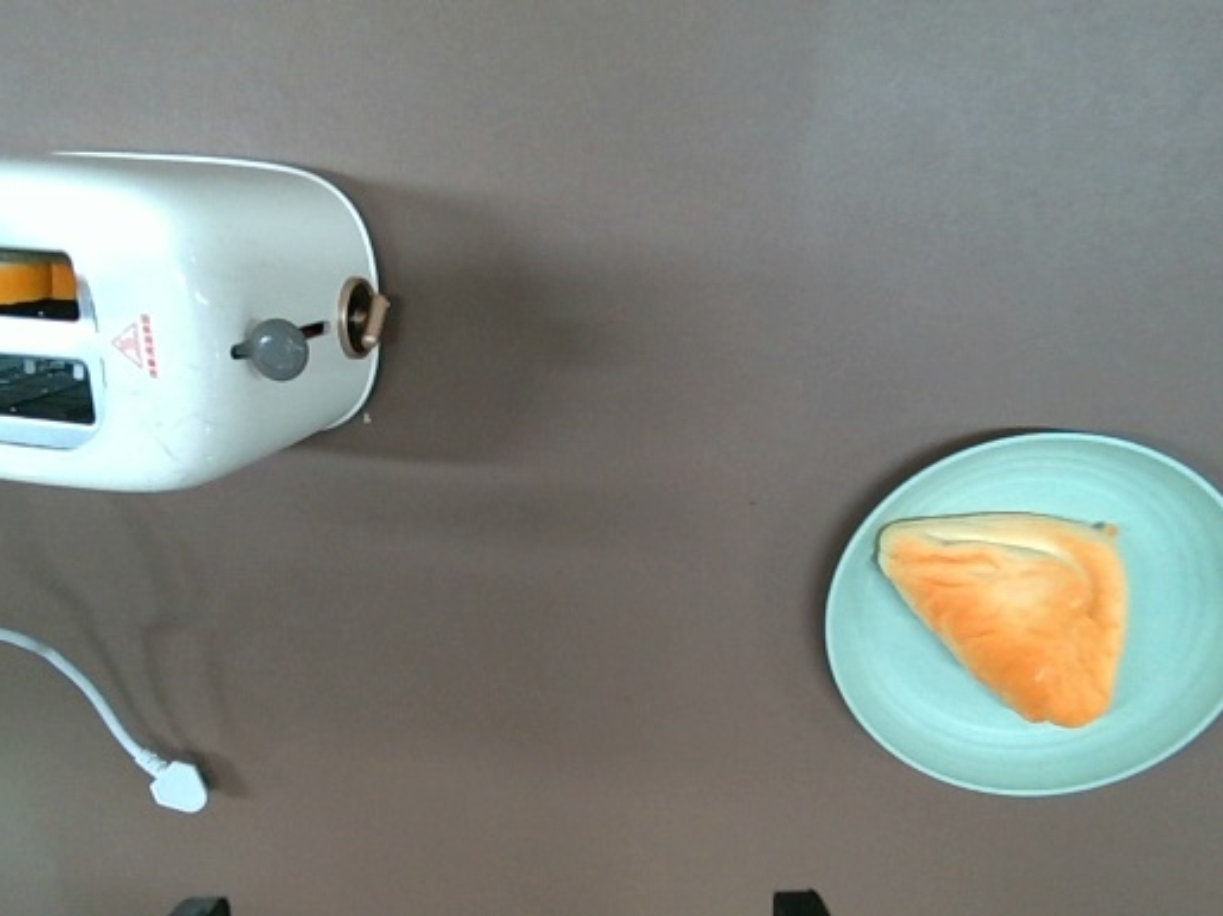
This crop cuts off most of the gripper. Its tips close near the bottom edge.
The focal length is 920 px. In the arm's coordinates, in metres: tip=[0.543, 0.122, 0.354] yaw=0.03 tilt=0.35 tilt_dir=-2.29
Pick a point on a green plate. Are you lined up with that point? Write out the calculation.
Green plate: at (1186, 546)
Going straight down, the gripper lands at: (718, 421)
Error right in the image ≈ 0.227 m
Error up in the image ≈ -0.051 m
Image right, in the arm's axes = (cos(yaw), sin(yaw)) = (cos(0.03), sin(0.03)) = (1.000, 0.030)
Image up, in the arm's axes = (-sin(yaw), cos(yaw)) = (-0.030, 1.000)
Move = error right × image right + error up × image up = 0.227 × (1.000, 0.030) + (-0.051) × (-0.030, 1.000) = (0.229, -0.044) m
Goal = tip + move = (0.543, 0.122) + (0.229, -0.044) = (0.772, 0.078) m
Length of the move = √(0.229² + (-0.044)²) = 0.233 m
Lined up (within 0.02 m)? 0.233 ≥ 0.02, so no
